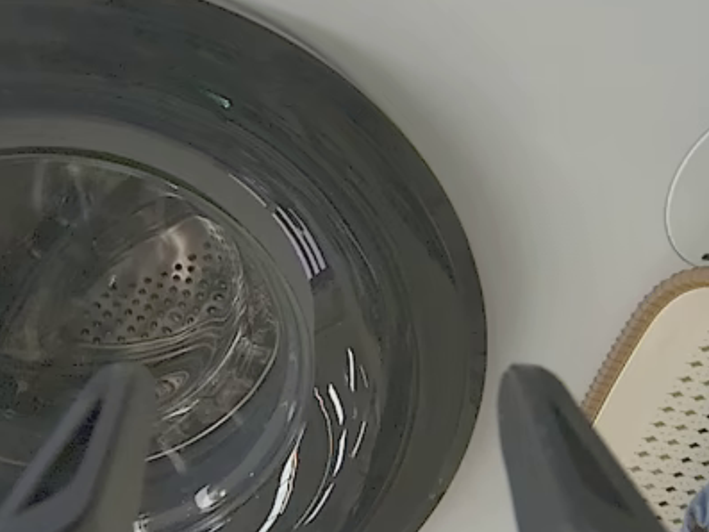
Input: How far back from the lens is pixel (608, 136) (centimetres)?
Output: 48.2 cm.
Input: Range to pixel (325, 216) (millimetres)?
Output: 439 mm.
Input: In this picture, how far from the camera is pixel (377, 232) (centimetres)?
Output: 44.3 cm.
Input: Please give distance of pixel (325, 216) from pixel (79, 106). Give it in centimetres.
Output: 12.9 cm.
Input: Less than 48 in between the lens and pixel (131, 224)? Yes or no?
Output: Yes.
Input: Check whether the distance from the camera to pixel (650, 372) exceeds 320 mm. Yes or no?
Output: Yes.
